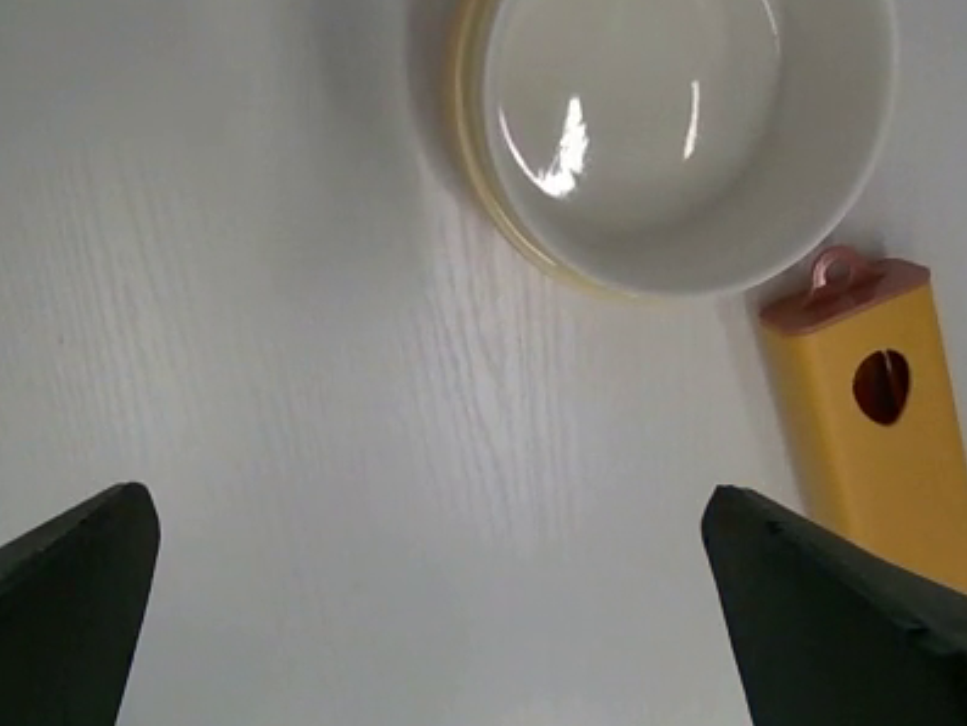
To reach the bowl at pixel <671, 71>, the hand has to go right.
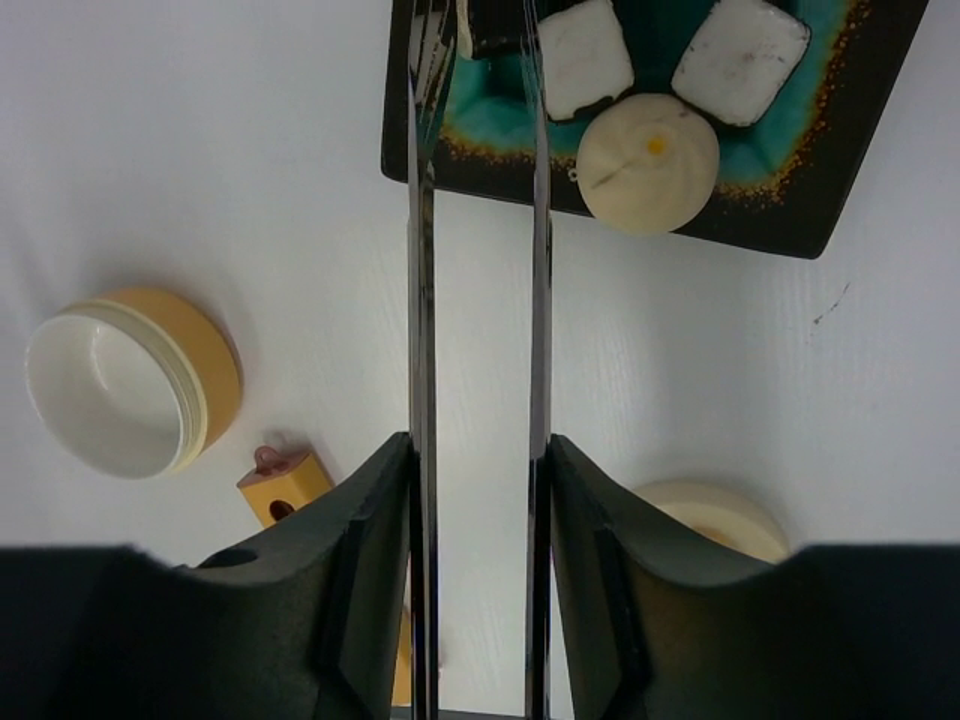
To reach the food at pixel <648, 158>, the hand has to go right.
